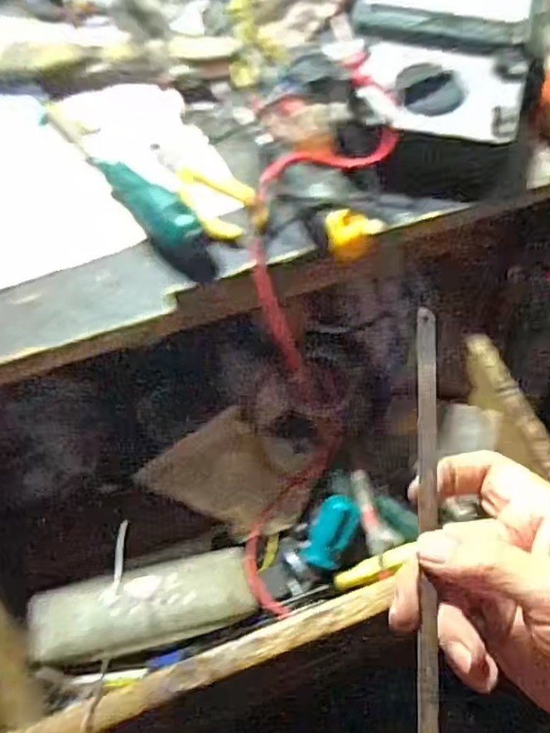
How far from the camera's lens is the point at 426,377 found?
31.1cm

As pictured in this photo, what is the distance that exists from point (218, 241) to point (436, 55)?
0.186 metres

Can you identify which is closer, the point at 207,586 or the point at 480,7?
the point at 207,586

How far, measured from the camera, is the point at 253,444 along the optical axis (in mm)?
509

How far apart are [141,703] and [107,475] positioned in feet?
0.596

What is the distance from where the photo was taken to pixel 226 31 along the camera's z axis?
0.528 meters

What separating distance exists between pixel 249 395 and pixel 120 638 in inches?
8.18

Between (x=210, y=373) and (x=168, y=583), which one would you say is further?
(x=210, y=373)

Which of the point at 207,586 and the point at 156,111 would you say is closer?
the point at 207,586

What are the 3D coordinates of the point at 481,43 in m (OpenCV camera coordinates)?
(0.134, -0.193, 0.461)

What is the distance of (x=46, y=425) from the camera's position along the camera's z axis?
1.523 ft

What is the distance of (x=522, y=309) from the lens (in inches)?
23.13

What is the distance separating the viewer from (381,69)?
449 mm

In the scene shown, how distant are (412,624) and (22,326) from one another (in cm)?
27.5

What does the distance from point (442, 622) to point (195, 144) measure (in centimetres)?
35.3

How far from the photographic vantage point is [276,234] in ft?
1.400

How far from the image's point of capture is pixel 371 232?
400mm

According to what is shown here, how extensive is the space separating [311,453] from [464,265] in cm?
21.4

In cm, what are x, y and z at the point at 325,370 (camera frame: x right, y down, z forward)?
(4.3, 1.0, 53.4)

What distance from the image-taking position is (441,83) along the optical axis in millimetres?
439

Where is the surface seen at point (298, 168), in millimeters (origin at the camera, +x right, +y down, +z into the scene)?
(17, -112, 441)
